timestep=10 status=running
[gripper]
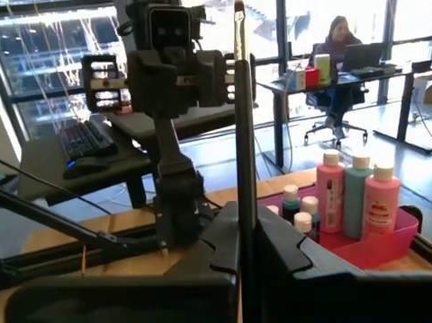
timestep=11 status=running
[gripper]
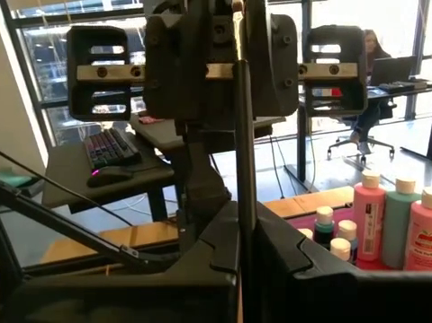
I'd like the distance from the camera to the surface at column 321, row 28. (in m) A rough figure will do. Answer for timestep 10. 3.6 metres
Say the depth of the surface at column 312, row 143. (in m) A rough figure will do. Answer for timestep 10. 3.2 metres
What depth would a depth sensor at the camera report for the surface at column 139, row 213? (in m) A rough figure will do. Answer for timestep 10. 0.7 metres
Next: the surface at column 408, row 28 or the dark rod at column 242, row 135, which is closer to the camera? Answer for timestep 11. the dark rod at column 242, row 135
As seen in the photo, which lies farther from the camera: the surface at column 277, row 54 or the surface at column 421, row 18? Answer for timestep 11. the surface at column 421, row 18
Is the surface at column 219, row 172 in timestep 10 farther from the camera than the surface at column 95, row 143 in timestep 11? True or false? true
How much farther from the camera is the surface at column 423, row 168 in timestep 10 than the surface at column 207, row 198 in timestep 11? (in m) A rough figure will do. 1.9 metres
